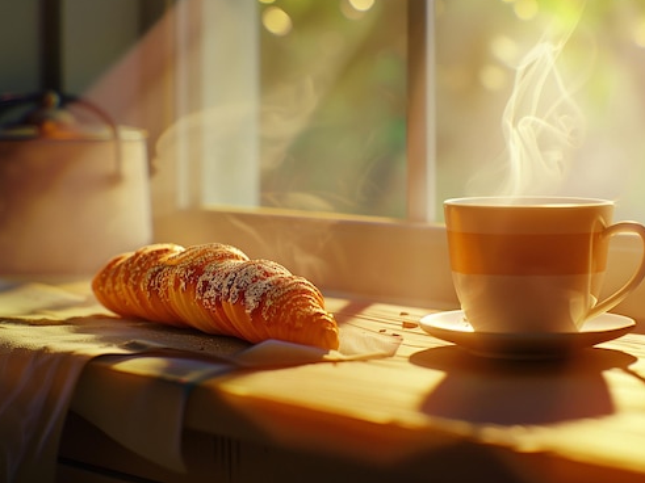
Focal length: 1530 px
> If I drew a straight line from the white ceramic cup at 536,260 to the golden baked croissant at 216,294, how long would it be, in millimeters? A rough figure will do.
About 229 mm.
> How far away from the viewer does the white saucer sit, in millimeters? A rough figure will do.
Depth: 948 mm.
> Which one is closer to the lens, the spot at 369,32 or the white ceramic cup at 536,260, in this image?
The white ceramic cup at 536,260.
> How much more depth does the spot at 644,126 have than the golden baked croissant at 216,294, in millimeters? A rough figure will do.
It's 230 mm farther away.
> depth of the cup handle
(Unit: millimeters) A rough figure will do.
Estimated at 965 mm.
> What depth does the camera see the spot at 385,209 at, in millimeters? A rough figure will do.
Its depth is about 1419 mm.
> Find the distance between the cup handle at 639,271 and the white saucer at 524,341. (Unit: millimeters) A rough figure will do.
Around 87 mm, point to point.
